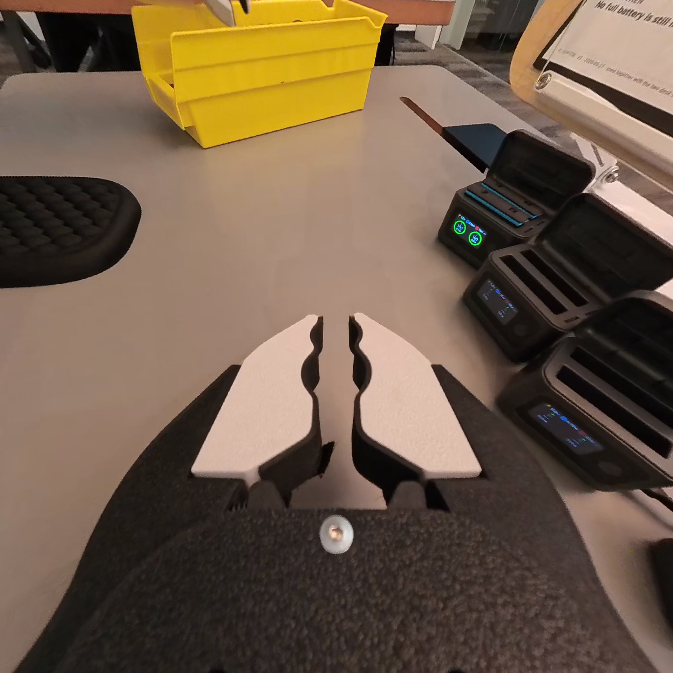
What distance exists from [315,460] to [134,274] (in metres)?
0.24

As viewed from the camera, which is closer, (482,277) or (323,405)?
(323,405)

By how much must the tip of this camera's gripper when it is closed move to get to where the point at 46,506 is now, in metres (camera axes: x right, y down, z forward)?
(-0.151, 0.096, 0.002)

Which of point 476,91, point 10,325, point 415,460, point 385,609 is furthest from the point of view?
point 476,91

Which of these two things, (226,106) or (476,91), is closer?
(226,106)

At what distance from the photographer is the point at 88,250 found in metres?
0.22

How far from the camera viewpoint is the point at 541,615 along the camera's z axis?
0.04m

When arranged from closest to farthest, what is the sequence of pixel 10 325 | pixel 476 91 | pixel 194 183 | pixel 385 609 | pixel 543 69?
pixel 385 609, pixel 10 325, pixel 543 69, pixel 194 183, pixel 476 91

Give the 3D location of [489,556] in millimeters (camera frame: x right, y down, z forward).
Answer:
(25, 36, 47)

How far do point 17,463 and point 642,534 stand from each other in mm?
351

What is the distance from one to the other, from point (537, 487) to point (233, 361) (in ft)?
0.59

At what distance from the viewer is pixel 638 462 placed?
0.447ft

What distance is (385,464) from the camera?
68 mm

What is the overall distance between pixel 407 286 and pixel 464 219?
0.08 metres

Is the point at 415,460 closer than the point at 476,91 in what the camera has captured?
Yes

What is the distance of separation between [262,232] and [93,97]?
38.6 centimetres

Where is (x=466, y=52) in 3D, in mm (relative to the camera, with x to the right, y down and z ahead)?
(1458, -3198, 3178)

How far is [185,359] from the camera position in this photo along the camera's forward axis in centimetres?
19.7

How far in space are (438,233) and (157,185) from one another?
300mm

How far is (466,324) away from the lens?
0.762ft

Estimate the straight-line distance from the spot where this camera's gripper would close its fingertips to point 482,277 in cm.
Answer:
13.7

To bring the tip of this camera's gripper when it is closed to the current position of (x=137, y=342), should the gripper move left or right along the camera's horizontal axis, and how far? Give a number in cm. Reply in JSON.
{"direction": "left", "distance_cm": 14.2}

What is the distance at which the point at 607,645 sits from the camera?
4.1 centimetres

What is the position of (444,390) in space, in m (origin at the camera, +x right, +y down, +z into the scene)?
(0.032, 0.016, 0.085)

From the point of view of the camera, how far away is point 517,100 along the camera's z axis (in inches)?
96.56

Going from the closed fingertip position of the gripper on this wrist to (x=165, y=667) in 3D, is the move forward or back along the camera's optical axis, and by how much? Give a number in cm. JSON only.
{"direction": "back", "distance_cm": 10.7}

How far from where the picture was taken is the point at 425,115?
0.46 metres
